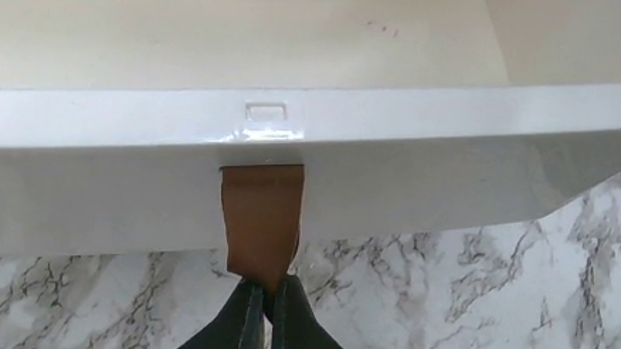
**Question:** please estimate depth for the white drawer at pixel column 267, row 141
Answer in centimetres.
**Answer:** Roughly 12.0 cm

